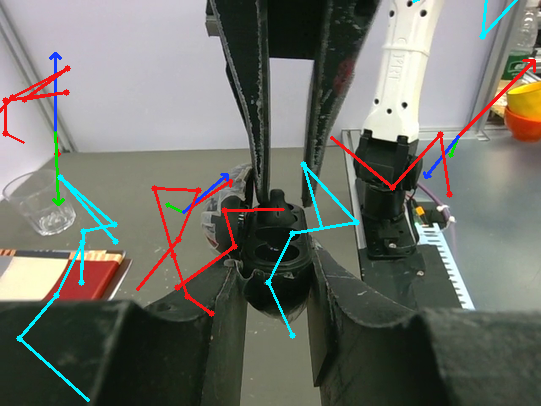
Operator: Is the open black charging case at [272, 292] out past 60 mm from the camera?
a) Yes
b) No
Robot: a
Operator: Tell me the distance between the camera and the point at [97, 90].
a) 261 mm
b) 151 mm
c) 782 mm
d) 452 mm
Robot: c
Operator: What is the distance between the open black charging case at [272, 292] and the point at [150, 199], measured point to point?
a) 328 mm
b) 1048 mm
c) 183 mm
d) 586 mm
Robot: d
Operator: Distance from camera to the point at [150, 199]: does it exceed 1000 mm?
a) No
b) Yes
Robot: a
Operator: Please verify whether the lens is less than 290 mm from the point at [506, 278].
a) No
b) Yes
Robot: a
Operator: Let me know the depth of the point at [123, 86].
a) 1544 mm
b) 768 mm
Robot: b
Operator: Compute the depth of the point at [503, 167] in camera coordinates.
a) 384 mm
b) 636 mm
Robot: b
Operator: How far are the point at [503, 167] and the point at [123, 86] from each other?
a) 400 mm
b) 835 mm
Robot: b
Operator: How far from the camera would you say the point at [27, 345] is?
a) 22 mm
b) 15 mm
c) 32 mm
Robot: c
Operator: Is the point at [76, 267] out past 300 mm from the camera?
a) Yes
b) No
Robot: a
